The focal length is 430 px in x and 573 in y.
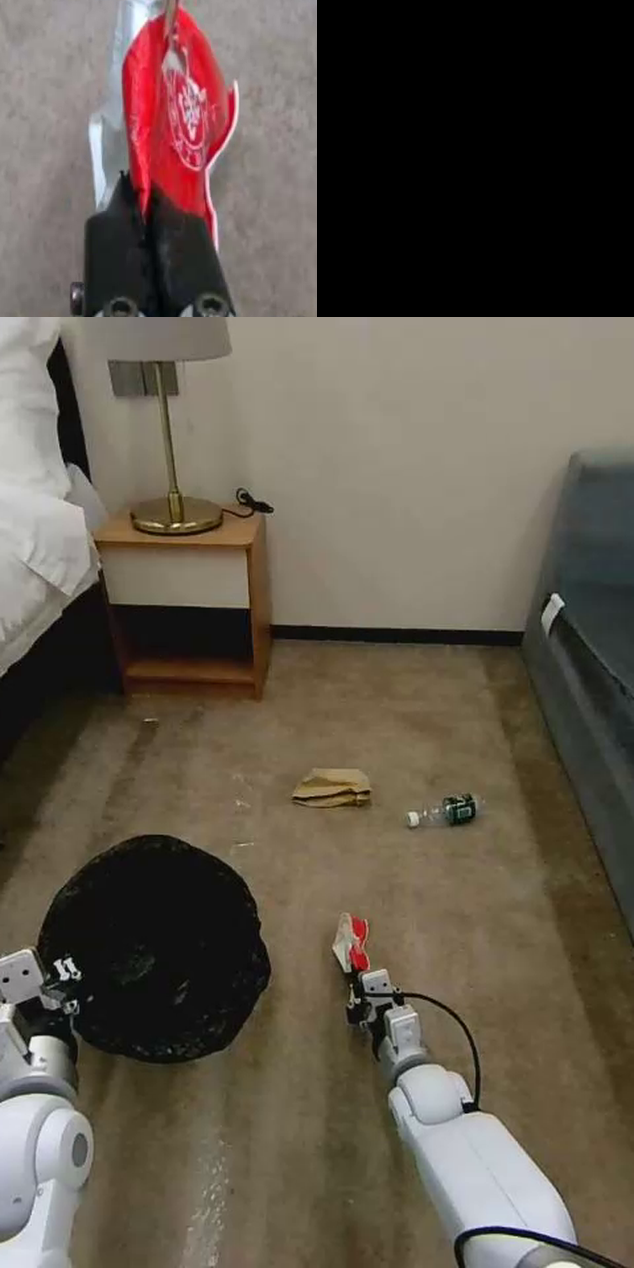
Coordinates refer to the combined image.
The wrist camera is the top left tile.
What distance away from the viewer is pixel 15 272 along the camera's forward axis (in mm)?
189

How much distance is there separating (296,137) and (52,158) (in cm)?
15.3

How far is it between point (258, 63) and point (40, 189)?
18.4 cm

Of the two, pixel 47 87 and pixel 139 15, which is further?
pixel 47 87

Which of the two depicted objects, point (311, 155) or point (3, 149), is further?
point (311, 155)

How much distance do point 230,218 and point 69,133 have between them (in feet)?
0.323

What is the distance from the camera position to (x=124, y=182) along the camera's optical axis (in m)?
0.139

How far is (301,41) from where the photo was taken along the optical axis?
1.177 ft

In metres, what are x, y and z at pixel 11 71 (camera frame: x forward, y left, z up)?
(0.278, 0.098, 0.044)

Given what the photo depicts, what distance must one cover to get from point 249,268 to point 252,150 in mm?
71

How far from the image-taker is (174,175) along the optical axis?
144 millimetres

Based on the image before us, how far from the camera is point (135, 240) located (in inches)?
4.51

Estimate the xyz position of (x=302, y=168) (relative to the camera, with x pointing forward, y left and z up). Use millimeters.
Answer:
(269, -84, -5)

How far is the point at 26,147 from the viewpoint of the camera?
0.782ft

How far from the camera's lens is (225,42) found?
34.1 cm

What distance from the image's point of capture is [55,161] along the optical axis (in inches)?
9.27
